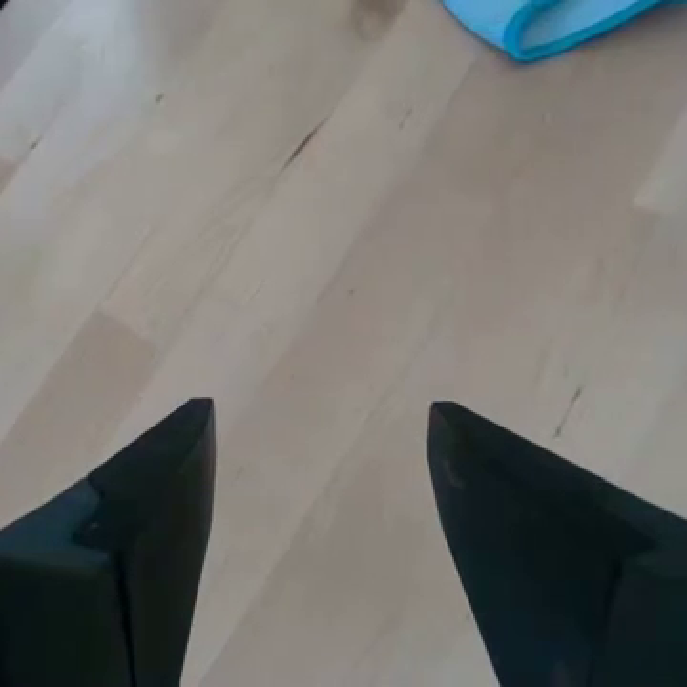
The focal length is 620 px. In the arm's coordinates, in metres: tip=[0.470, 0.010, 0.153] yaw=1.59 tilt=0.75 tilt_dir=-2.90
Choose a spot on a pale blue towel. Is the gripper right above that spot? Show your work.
Pale blue towel: at (537, 29)
Going straight down, the gripper lands at: (360, 524)
Gap right in the picture ≈ 0.094 m
Gap up in the picture ≈ 0.219 m
Picture right, in the arm's axes = (cos(yaw), sin(yaw)) = (cos(1.59), sin(1.59)) = (-0.019, 1.000)
Picture up, in the arm's axes = (-sin(yaw), cos(yaw)) = (-1.000, -0.019)
Move = gap right × picture right + gap up × picture up = 0.094 × (-0.019, 1.000) + 0.219 × (-1.000, -0.019) = (-0.221, 0.090) m
Target = tip + move = (0.470, 0.010) + (-0.221, 0.090) = (0.249, 0.100) m
Distance to move = √((-0.221)² + 0.090²) = 0.239 m
Lined up (within 0.02 m)? 0.239 ≥ 0.02, so no
